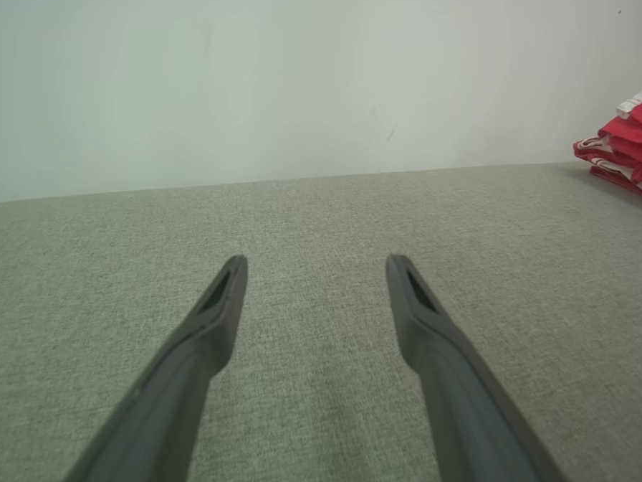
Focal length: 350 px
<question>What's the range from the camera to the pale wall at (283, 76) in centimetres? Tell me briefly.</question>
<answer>Roughly 44.0 cm from the viewpoint.</answer>
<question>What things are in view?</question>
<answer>Two dark gripper fingers, a grey textured surface, a pale wall, red and white fabric.</answer>
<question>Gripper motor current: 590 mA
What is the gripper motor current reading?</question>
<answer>The gripper motor current is 590 mA.</answer>
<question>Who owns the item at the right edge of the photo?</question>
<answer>Can't tell from the photo.</answer>
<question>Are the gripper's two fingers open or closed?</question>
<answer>The two fingers are open, with a gap between them.</answer>
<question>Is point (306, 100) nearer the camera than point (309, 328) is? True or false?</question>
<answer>False</answer>
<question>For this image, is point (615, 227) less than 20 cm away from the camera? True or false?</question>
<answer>False</answer>
